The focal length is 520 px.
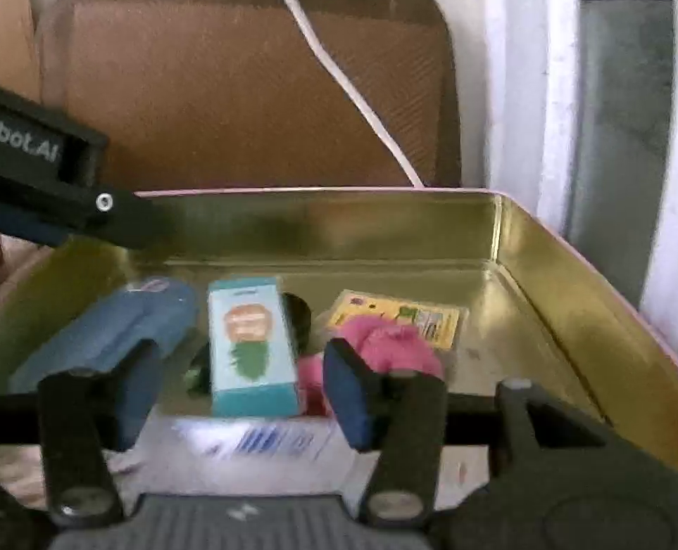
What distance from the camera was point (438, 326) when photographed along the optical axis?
1.044ft

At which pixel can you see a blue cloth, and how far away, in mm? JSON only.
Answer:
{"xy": [106, 336], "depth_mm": 261}

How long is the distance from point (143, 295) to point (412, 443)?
0.252 meters

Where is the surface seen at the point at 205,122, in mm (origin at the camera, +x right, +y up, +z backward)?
(-106, 123, -400)

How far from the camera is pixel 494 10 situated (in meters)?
0.411

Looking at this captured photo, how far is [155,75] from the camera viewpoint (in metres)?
0.383

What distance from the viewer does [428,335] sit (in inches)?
12.08

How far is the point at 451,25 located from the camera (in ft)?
1.424

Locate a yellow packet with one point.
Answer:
[402, 323]

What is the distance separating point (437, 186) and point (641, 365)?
0.897 ft

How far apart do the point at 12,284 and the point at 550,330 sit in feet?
1.007

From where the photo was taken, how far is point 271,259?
39.4 centimetres

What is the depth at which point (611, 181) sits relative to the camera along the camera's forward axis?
1.205 feet

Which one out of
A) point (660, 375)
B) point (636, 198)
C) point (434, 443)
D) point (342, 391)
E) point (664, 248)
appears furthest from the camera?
point (636, 198)

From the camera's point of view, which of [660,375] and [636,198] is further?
[636,198]

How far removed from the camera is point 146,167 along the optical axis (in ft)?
1.335

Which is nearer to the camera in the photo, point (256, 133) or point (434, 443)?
point (434, 443)

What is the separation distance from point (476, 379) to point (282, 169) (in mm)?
232

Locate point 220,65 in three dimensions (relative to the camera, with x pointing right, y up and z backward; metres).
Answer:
(-0.091, 0.166, -0.386)
